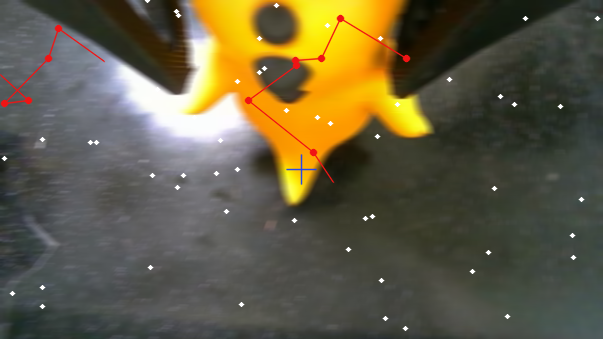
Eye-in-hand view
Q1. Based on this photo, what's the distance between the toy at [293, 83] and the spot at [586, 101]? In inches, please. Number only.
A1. 7.6

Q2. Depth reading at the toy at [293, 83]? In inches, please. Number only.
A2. 3.1

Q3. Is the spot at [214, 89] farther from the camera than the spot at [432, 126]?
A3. no

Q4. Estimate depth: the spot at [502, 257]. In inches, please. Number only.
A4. 6.6

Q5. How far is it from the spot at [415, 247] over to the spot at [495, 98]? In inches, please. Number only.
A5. 3.9

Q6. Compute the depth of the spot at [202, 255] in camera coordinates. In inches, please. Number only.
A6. 6.6

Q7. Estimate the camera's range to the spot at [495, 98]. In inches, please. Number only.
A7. 7.0

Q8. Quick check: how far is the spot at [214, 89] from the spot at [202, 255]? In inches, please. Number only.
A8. 3.9

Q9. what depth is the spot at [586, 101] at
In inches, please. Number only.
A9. 7.0

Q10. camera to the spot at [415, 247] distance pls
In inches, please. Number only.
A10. 6.6

